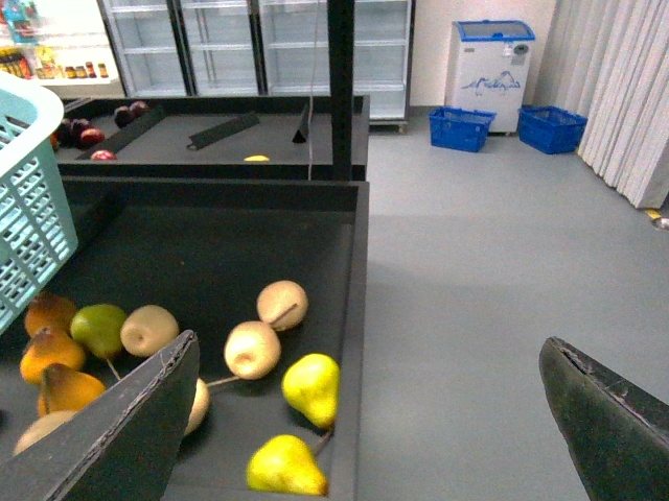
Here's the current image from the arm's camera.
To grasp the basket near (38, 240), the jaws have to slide left.
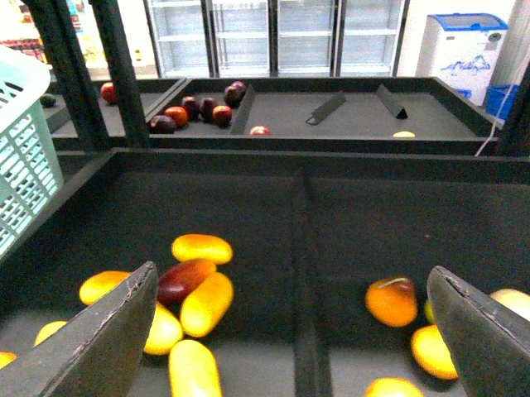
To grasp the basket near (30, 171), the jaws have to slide left.
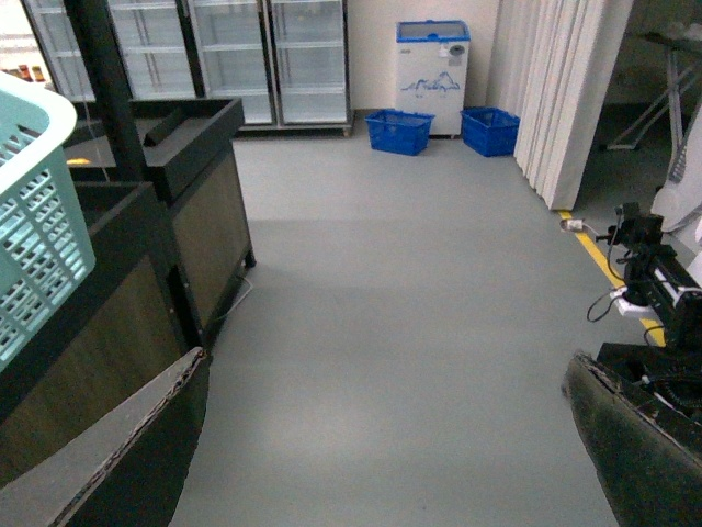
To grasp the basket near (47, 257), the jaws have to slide left.
